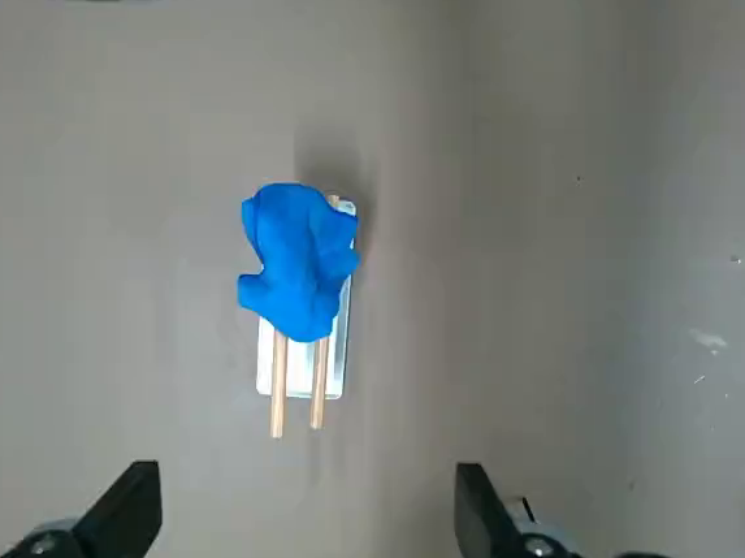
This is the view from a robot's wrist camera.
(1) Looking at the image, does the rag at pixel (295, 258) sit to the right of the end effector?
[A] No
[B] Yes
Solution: A
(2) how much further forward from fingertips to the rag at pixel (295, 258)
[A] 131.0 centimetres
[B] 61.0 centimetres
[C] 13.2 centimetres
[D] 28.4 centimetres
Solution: D
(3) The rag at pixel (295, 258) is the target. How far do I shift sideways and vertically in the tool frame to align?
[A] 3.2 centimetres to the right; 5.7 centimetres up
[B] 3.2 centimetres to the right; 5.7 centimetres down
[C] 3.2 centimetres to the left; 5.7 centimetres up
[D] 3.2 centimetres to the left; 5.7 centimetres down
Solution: C
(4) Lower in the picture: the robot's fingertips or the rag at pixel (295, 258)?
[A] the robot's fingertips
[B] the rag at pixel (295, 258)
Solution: A
